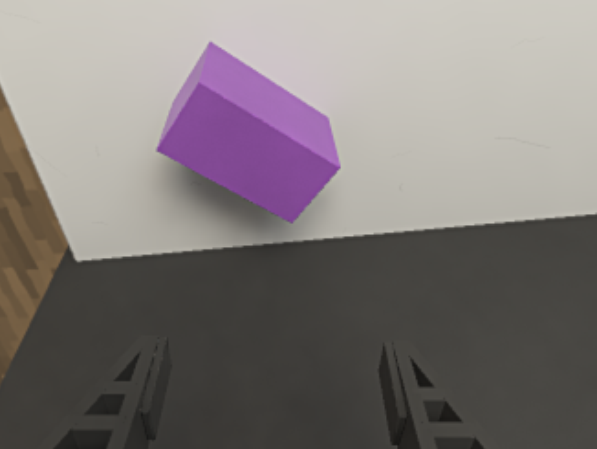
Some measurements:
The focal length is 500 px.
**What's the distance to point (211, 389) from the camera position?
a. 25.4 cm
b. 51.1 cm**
a. 25.4 cm

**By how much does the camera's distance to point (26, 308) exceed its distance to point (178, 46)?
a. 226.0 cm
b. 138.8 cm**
b. 138.8 cm

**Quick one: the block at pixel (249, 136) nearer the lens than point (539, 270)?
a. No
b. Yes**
b. Yes

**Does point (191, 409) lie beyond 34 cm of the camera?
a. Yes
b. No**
b. No

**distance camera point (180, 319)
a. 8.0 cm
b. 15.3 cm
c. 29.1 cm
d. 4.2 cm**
c. 29.1 cm

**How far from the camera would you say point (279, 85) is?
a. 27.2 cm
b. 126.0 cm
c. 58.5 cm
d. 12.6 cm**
a. 27.2 cm

